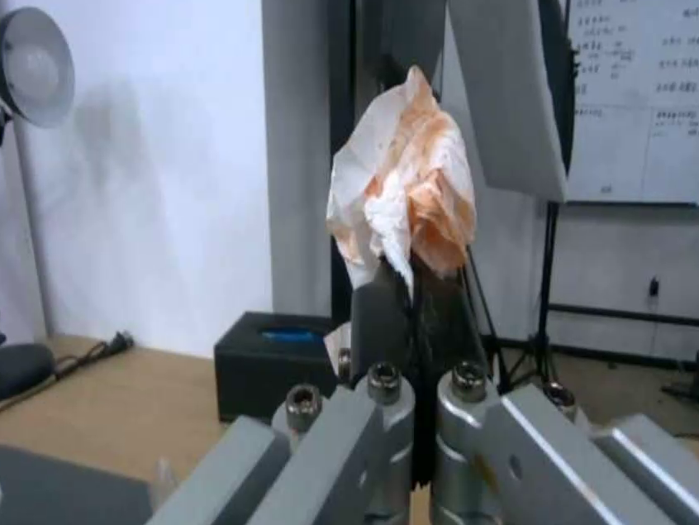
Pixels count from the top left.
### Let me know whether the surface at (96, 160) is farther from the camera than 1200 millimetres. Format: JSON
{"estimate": false}

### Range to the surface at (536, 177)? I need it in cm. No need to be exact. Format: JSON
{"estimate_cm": 155}

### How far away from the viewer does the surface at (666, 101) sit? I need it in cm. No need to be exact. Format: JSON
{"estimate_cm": 213}

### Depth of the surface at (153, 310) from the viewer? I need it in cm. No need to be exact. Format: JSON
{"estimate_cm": 83}

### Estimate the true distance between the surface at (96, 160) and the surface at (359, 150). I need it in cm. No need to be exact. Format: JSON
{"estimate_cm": 83}

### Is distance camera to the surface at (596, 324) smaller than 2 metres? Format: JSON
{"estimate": false}

